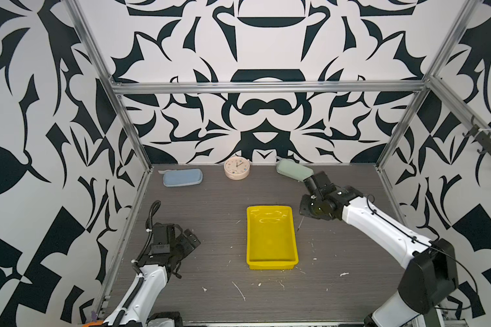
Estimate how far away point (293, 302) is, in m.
0.83
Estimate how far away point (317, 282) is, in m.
0.87
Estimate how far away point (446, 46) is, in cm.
83.1
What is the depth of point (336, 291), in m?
0.85
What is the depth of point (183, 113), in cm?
105.5
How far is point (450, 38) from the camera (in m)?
0.81
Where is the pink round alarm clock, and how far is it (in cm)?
(236, 168), 118.4 cm
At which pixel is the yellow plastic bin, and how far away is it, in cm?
(272, 244), 95.9 cm
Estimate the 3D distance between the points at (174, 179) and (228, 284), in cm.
55.6
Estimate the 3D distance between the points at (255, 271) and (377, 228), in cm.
49.4
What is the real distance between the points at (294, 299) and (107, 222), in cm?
76.1
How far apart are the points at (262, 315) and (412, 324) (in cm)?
47.4
